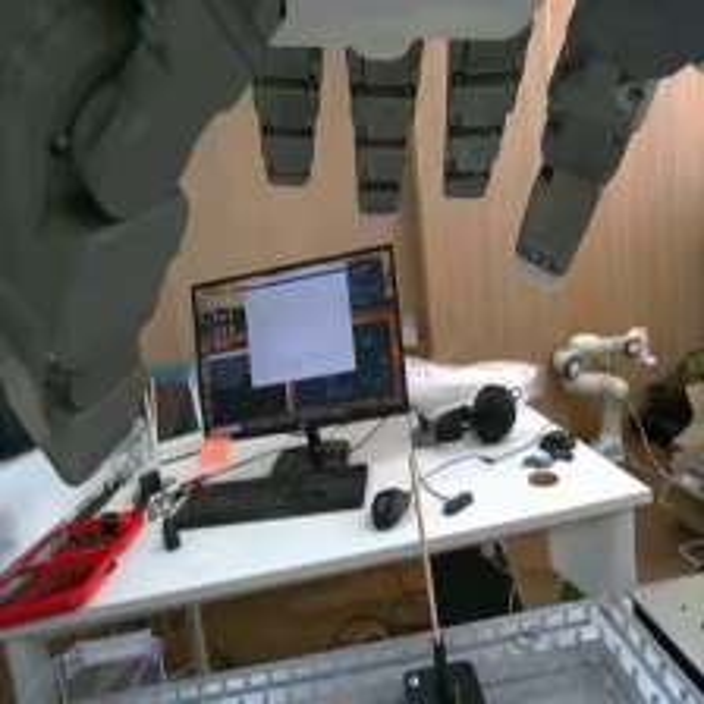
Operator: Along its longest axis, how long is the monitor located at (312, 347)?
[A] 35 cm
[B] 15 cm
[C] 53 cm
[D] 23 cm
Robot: C
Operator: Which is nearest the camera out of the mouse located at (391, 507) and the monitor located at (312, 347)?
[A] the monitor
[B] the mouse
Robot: B
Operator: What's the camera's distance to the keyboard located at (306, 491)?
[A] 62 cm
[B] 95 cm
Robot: B
